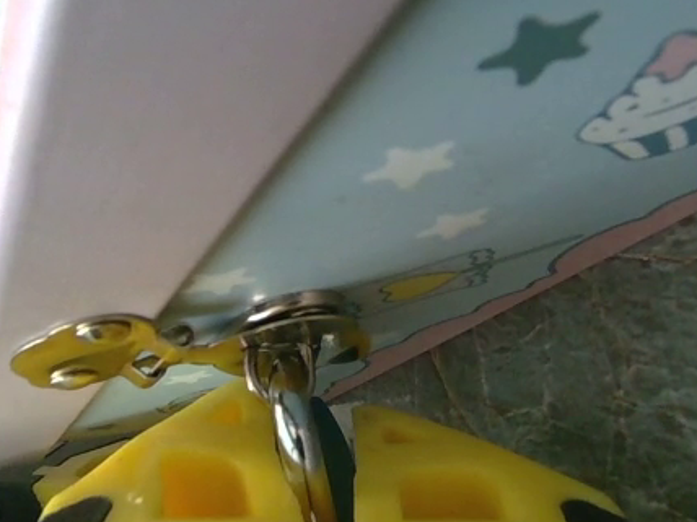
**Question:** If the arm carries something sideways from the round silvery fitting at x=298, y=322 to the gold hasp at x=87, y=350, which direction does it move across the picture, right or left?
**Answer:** Left.

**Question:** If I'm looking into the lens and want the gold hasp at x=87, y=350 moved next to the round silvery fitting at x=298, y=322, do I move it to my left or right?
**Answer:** Left.

